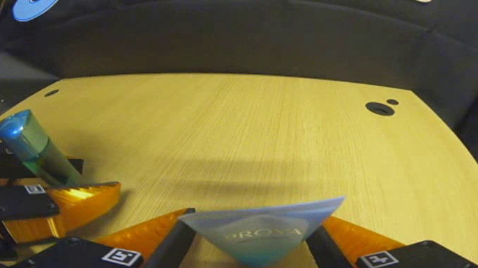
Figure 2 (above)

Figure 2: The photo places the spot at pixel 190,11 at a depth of 35.4 centimetres.
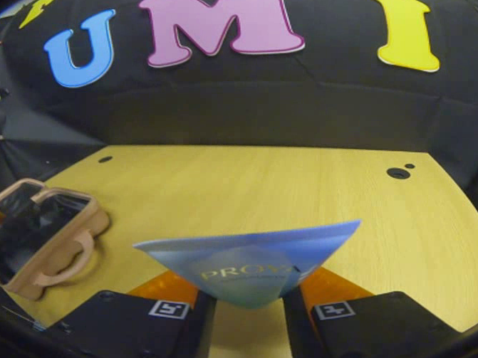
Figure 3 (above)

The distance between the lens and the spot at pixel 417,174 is 37.1 centimetres.
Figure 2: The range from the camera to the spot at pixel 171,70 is 50.3 centimetres.
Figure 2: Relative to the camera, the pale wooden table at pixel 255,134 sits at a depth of 27.3 centimetres.
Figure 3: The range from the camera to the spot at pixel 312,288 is 9.2 centimetres.
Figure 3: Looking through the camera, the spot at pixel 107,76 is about 49.4 centimetres away.
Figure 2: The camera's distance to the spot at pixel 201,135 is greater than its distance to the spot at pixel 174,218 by 14.9 centimetres.
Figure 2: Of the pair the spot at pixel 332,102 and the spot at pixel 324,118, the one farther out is the spot at pixel 332,102.
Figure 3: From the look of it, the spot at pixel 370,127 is 45.7 centimetres from the camera.
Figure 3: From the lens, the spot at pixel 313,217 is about 30.7 centimetres away.
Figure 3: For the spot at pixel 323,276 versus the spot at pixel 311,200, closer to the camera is the spot at pixel 323,276.
